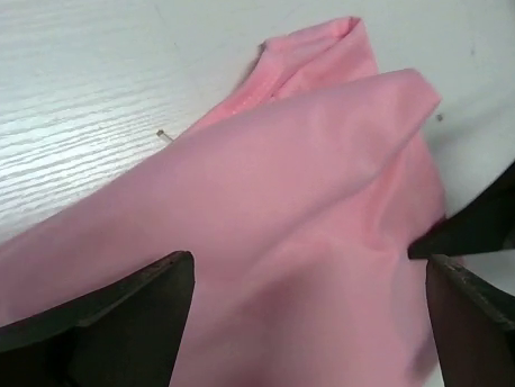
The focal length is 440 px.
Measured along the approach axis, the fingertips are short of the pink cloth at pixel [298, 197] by 2.7 inches.
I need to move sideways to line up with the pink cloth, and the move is 0.3 inches left.
